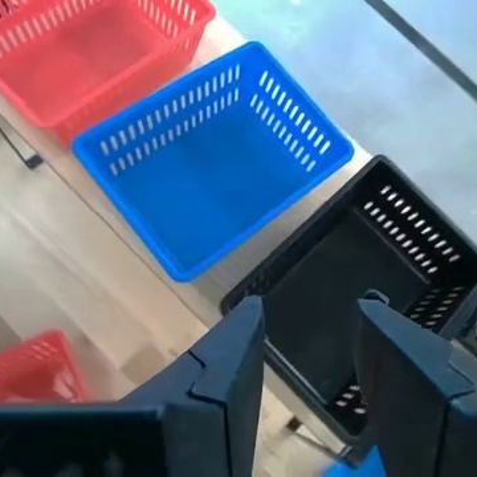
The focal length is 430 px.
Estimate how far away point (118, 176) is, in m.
0.32
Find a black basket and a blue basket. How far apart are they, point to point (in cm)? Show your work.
Black basket: at (378, 247), depth ≈ 33.8 cm
Blue basket: at (216, 151), depth ≈ 33.8 cm
Difference in the image plane ≈ 14.7 cm
Depth difference = 33.8 − 33.8 = 0.0 cm
Distance = √(difference in the image plane² + depth difference²) = √(14.7² + 0.0²) = 14.7 cm
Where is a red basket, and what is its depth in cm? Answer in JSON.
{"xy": [74, 57], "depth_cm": 34.5}
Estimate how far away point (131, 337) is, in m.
0.42
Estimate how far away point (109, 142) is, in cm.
28.8
